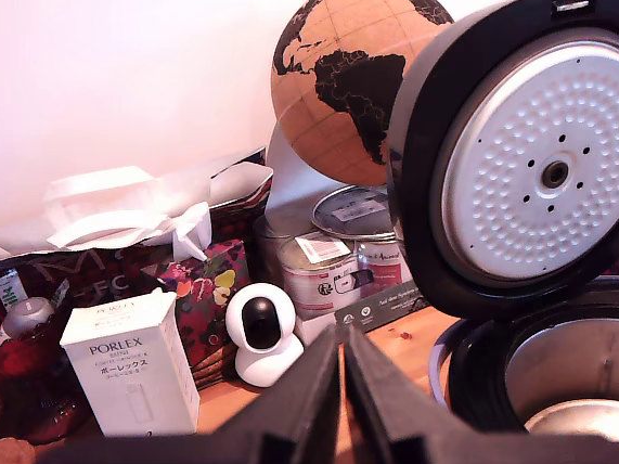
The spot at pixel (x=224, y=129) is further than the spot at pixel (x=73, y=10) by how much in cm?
12.5
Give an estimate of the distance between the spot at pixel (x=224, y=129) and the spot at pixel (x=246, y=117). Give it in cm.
3.6
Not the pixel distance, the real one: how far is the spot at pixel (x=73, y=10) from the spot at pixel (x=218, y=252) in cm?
33.8
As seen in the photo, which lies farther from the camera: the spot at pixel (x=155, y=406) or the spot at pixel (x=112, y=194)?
spot at pixel (x=112, y=194)
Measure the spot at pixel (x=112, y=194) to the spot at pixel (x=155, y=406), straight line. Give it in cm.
22.8
